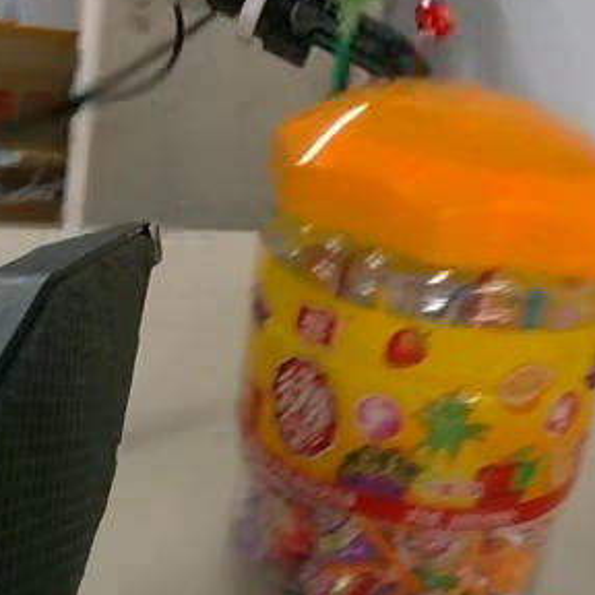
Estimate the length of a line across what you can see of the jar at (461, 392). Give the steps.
True span ≈ 12.7 cm
Edge pixels: (246, 363), (594, 411)
Span in pixels = √((594 - 246)² + (411 - 363)²) = 351 px
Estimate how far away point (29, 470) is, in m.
0.068
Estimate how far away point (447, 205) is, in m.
0.246
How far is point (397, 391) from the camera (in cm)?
25.9
